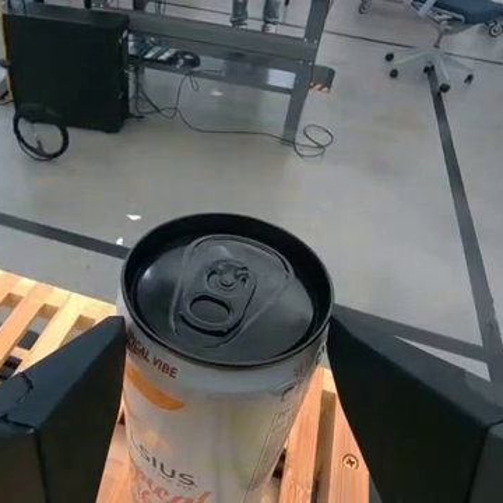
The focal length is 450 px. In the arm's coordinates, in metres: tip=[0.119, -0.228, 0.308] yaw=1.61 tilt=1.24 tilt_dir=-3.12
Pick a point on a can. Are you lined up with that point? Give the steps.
Can: pixel (225, 350)
Spot straight below the gripper: (233, 333)
Error right in the picture ≈ -0.001 m
Error up in the picture ≈ -0.004 m
Picture right, in the arm's axes = (cos(yaw), sin(yaw)) = (cos(1.61), sin(1.61)) = (-0.039, 0.999)
Picture up, in the arm's axes = (-sin(yaw), cos(yaw)) = (-0.999, -0.039)
Move = error right * picture right + error up * picture up = -0.001 * (-0.039, 0.999) + (-0.004) * (-0.999, -0.039) = (0.004, -0.001) m
Target = tip + move = (0.119, -0.228) + (0.004, -0.001) = (0.123, -0.229) m
Length of the move = sqrt(0.004^2 + (-0.001)^2) = 0.004 m
Lined up (within 0.02 m)? 0.004 < 0.02, so yes
